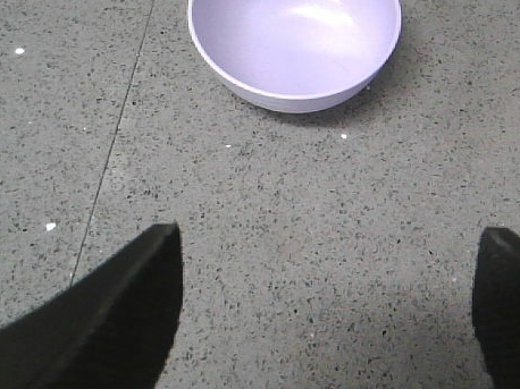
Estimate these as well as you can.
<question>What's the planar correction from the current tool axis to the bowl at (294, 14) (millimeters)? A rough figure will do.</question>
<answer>left: 24 mm, up: 2 mm</answer>
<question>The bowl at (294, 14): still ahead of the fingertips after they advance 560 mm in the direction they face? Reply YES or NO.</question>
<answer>NO</answer>
